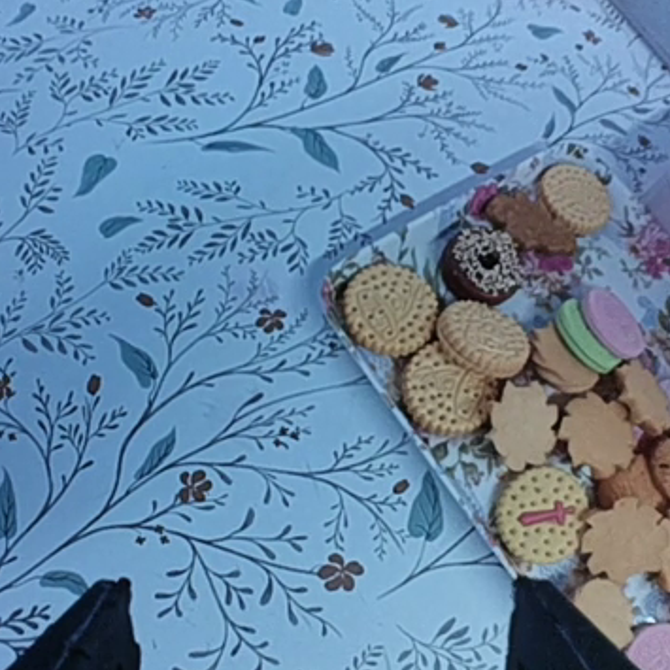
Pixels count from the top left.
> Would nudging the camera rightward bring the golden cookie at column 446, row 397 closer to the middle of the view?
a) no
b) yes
b
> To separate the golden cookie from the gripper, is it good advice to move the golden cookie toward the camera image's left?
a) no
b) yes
a
